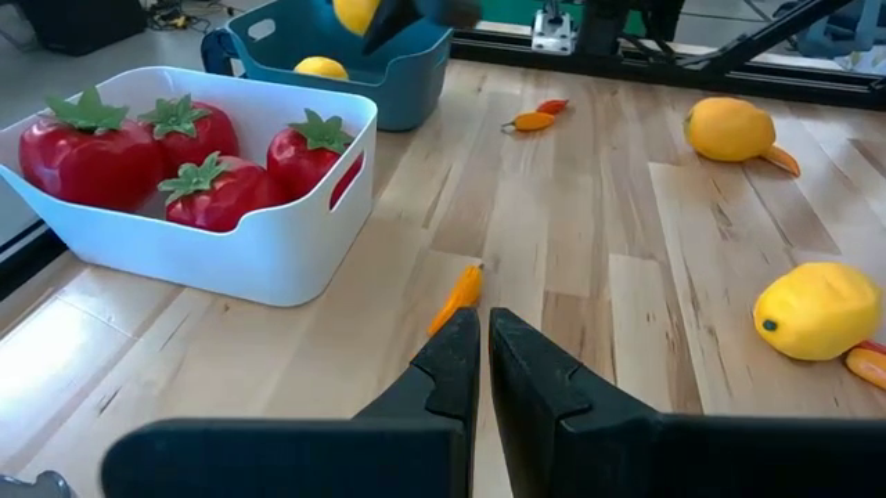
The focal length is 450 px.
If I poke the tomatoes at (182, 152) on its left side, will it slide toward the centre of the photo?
yes
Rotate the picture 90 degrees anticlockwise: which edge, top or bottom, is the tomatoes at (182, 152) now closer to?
bottom
